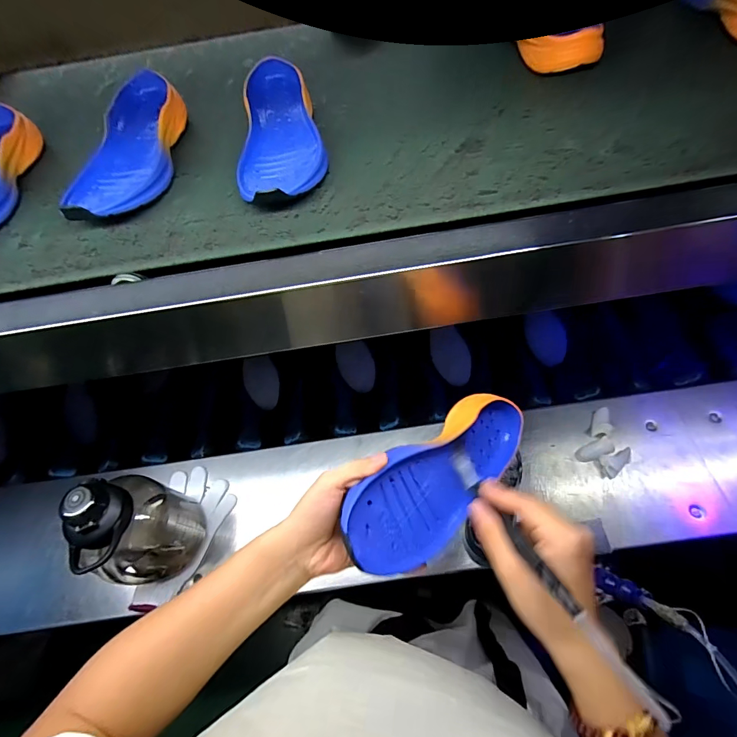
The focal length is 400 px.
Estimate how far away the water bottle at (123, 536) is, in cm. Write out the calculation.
Edge pixels: (61, 528), (206, 528)
Real size ≈ 20.7 cm
Size in pixels = 206 - 61 = 145 px
Distance = focal length · real size / size in pixels = 400 · 20.7 / 145 = 57.1 cm
